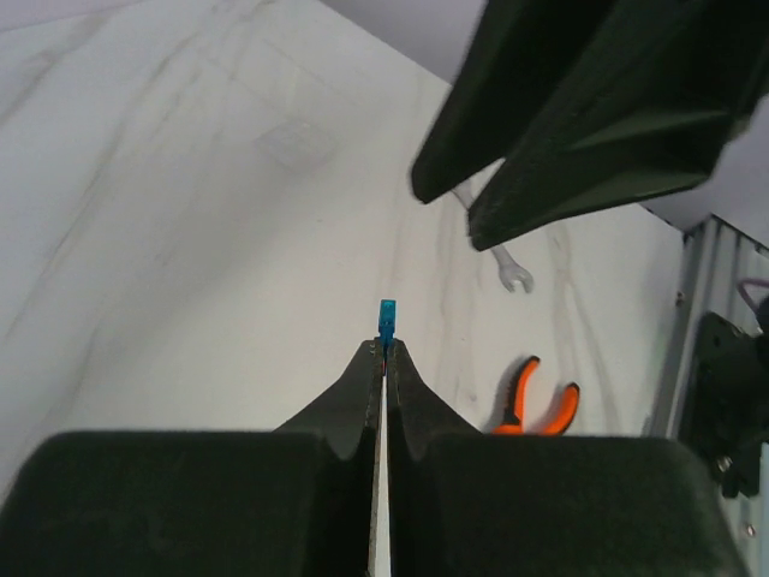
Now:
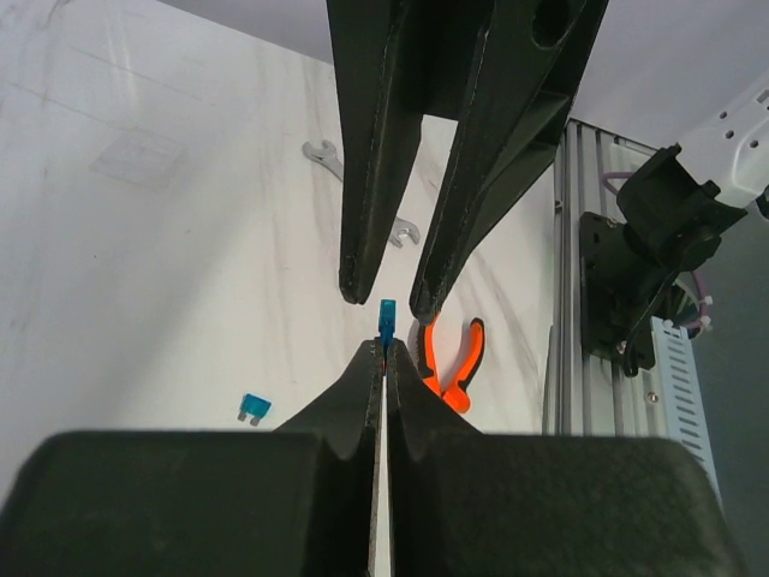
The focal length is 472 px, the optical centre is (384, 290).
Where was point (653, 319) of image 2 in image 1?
[764, 445]
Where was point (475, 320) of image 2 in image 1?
[572, 384]
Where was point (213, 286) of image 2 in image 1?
[330, 276]
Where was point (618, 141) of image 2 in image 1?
[759, 250]
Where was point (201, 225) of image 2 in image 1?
[333, 218]
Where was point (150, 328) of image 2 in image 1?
[267, 297]
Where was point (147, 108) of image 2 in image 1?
[312, 104]
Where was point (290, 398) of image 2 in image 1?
hidden
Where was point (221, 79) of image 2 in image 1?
[381, 95]
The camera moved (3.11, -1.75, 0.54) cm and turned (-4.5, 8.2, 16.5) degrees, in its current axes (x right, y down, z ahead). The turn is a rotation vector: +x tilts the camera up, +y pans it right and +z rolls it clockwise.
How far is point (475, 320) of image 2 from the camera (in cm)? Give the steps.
Same point in image 1: (572, 384)
Lens distortion: small
With the camera's turn undone = (572, 384) rotated by (4.5, -8.2, -16.5) degrees = (510, 298)
Parallax in x = 510 - 475 = 35 px
Pixels from centre = 510 - 384 = 126 px
Depth = (focal length * move right - pixels from centre * move ahead) / parallax = (472 * 3.11 - 126 * 0.54) / 35 = (1467.92 - 68.04) / 35 = 1399.88 / 35 = 40.0 cm
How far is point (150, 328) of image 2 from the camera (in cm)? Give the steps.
Same point in image 1: (267, 297)
Lens distortion: small
With the camera's turn undone = (267, 297) rotated by (4.5, -8.2, -16.5) degrees = (195, 304)
Parallax in x = 195 - 150 = 45 px
Pixels from centre = 195 - 384 = -189 px
Depth = (focal length * move right - pixels from centre * move ahead) / parallax = (472 * 3.11 - (-189) * 0.54) / 45 = (1467.92 - (-102.06)) / 45 = 1569.98 / 45 = 34.9 cm
